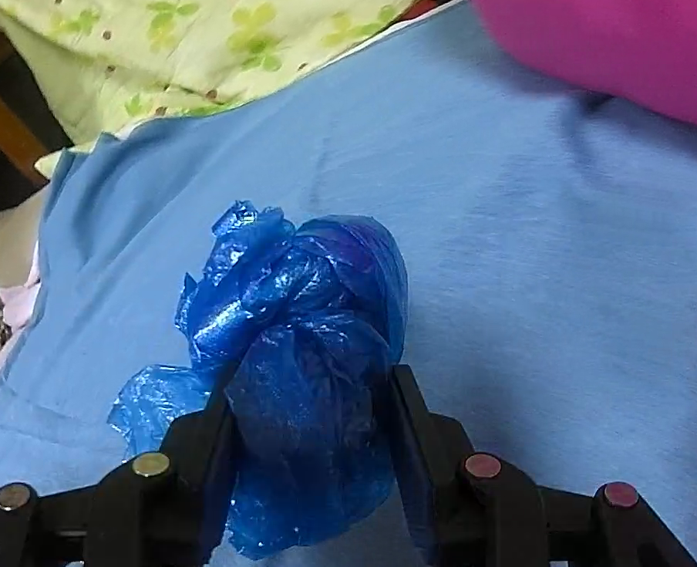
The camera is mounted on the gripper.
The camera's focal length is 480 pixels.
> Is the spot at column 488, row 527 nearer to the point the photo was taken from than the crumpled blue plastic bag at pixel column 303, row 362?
yes
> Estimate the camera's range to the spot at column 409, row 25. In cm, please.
The camera is 55.9cm from the spot at column 409, row 25.
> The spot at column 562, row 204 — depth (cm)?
I'd say 24.1cm.
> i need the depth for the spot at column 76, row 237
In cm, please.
It's roughly 59.1cm from the lens.
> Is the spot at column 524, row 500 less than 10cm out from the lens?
yes
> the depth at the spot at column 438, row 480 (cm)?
I'd estimate 7.8cm.
